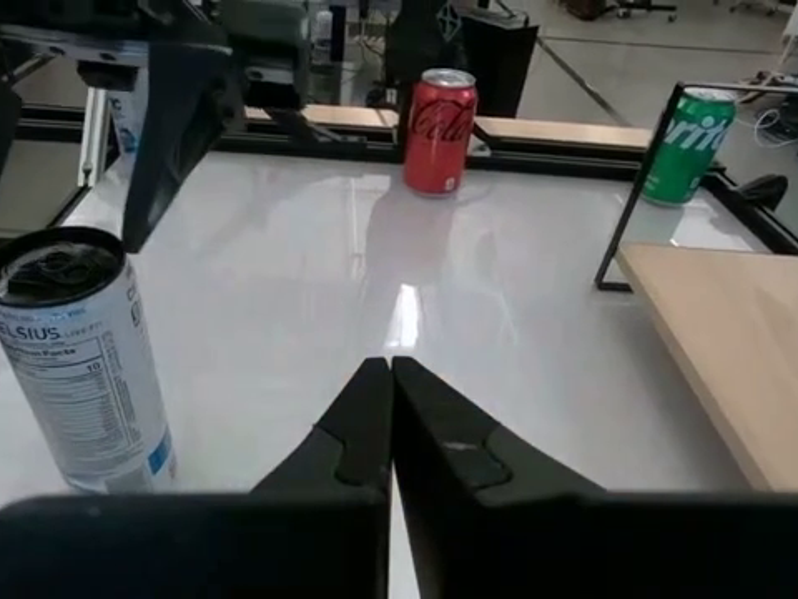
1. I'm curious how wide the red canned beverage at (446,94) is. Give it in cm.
6.2 centimeters
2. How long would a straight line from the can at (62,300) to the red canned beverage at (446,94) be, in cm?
45.2 centimeters
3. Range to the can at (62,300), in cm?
19.9 centimeters
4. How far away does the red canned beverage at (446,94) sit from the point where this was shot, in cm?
54.1 centimeters
